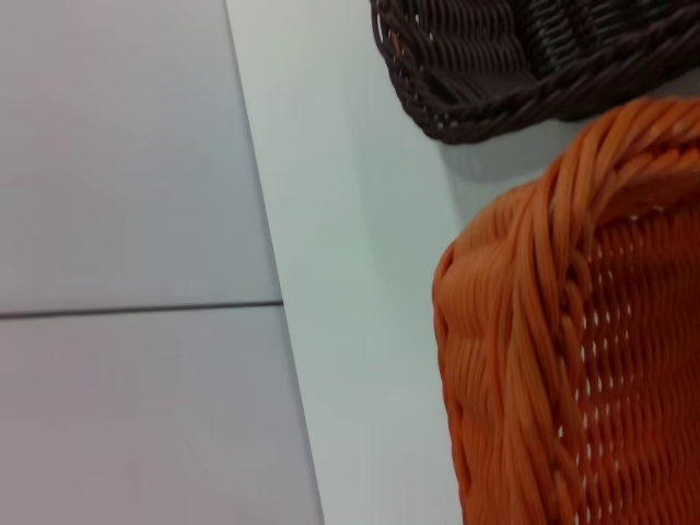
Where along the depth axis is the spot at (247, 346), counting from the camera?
Close to 473 millimetres.

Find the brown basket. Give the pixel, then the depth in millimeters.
(514, 66), 442 millimetres

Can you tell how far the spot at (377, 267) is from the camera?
I'd say 451 millimetres.

